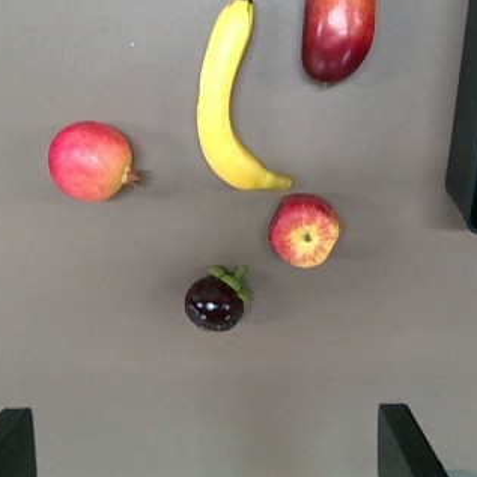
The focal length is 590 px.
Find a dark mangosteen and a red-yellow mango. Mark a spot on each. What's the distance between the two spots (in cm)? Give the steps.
Dark mangosteen: at (214, 300), depth: about 57.6 cm
Red-yellow mango: at (340, 14), depth: about 50.2 cm
Gap in the image plane: about 28.3 cm
Depth gap = 57.6 - 50.2 = 7.4 cm
Total distance = sqrt(gap in the image plane^2 + depth gap^2) = sqrt(28.3^2 + 7.4^2) = 29.3 cm
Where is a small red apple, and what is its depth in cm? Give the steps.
Pixel: (304, 230)
Edge pixels: (289, 262), (321, 197)
Size in pixels = sqrt((321 - 289)^2 + (262 - 197)^2) = 72 px
Physical size: about 6.9 cm
Distance from the camera = focal length * physical size / size in pixels = 590 * 6.9 / 72 = 56.5 cm
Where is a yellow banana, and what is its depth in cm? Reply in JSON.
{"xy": [224, 103], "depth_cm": 54.9}
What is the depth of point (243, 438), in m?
0.682
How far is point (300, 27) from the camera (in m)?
0.559
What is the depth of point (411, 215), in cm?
60.4
